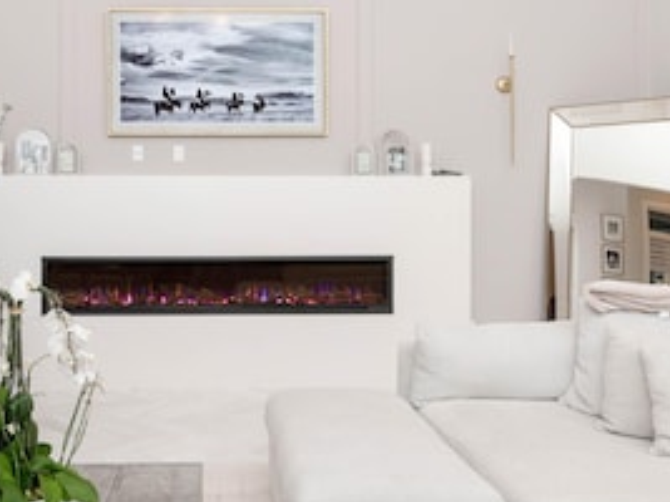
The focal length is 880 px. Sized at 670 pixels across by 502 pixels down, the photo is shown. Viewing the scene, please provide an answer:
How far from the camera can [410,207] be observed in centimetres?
566

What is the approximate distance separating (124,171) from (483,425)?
332 cm

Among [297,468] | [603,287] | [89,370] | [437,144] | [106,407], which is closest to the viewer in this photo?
[89,370]

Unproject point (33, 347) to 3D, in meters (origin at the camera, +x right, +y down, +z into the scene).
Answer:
(-1.89, 0.61, 5.40)

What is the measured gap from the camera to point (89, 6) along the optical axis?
18.3 feet

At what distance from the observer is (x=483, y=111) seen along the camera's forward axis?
604 cm

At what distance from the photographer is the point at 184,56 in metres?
5.68

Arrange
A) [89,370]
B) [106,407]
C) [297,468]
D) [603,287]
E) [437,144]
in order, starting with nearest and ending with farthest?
[89,370], [297,468], [603,287], [106,407], [437,144]

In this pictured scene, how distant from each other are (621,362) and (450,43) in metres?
3.27

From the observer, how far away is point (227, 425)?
15.2 ft

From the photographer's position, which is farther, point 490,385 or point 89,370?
point 490,385

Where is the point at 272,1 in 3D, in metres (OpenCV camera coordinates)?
(-0.42, -1.68, 5.76)

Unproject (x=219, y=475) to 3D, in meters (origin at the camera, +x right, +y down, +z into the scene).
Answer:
(-0.50, 0.94, 3.79)

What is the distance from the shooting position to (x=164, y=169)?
5733 millimetres

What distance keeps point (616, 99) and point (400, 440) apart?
403 cm

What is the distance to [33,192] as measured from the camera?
5.28m

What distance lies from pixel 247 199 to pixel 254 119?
0.62 metres

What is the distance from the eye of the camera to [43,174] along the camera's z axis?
541cm

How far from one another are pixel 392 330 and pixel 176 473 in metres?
3.08

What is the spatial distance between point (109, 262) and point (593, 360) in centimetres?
309

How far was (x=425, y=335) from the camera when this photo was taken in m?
3.68

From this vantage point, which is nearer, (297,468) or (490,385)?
(297,468)

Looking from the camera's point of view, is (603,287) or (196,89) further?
(196,89)
